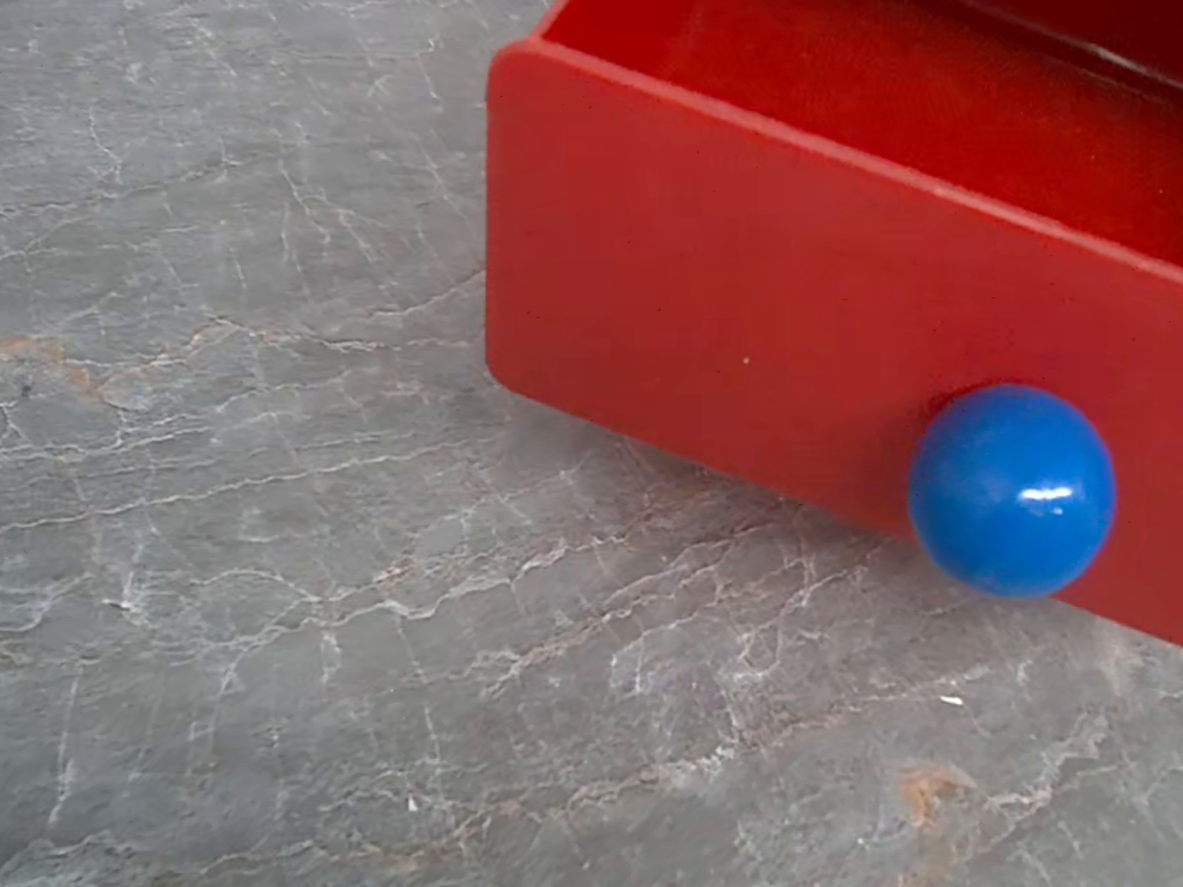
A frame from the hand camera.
Is the round blue knob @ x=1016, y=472 narrow enough for fingers limited to a 12 mm opening? Yes or no? Answer: No
The camera is staying still. Which way should the round blue knob move so it's centred from side to side in the photo? Answer: Left
